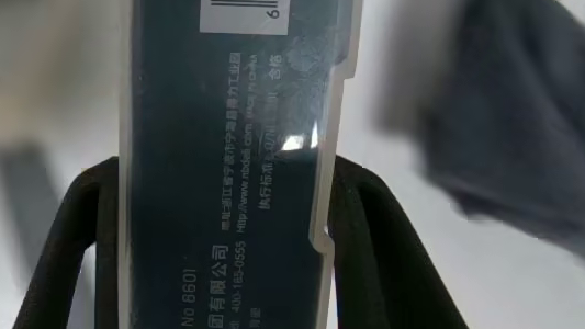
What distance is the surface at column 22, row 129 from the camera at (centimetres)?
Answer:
Approx. 23.7 cm.
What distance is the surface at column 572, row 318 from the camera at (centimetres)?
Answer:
Approx. 34.7 cm.
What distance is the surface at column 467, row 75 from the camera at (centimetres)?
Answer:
Approx. 29.9 cm.
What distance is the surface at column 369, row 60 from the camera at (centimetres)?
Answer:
Approx. 29.4 cm.
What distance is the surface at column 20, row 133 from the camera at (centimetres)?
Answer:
Approx. 23.6 cm.
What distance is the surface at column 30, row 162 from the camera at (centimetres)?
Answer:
Approx. 23.8 cm.
